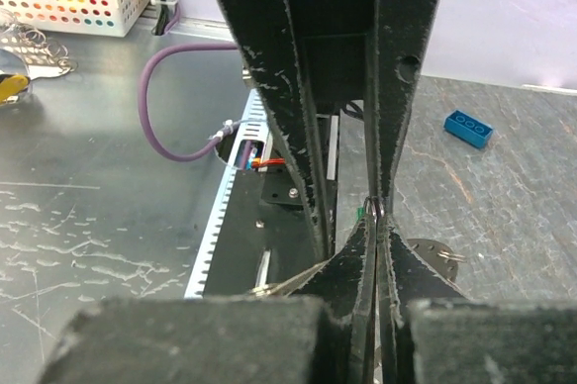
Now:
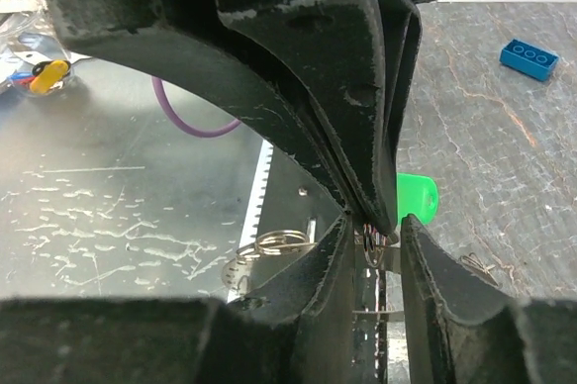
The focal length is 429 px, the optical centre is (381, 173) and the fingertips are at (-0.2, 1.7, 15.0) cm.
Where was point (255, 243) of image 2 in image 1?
[209, 269]
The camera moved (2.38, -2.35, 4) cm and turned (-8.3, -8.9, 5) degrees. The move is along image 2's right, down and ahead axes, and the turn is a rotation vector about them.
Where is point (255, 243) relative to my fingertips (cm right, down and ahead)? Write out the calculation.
Same point in image 1: (209, 269)
Lens distortion: small
Corrected for the turn = (209, 269) rotated by (8.3, 8.9, -5) degrees = (291, 213)
Disparity in x = 291 - 255 = 36 px
Pixels from centre = 291 - 381 = -90 px
Depth = (focal length * move right - pixels from centre * move ahead) / disparity = (429 * 2.38 - (-90) * 4) / 36 = (1021.02 - (-360)) / 36 = 1381.02 / 36 = 38.4 cm
Right of the camera = (x - centre x) * depth / focal length = (255 - 381) * 38.4 / 429 = -11.3 cm
Down from the camera = (y - centre y) * depth / focal length = (243 - 173) * 38.4 / 429 = 6.3 cm
Offset = (right, down, depth) - fingertips = (-11.3, 6.3, 38.4) - (-0.2, 1.7, 15.0) = (-11.1, 4.6, 23.4) cm
Would closing now pinch that exact spot? no
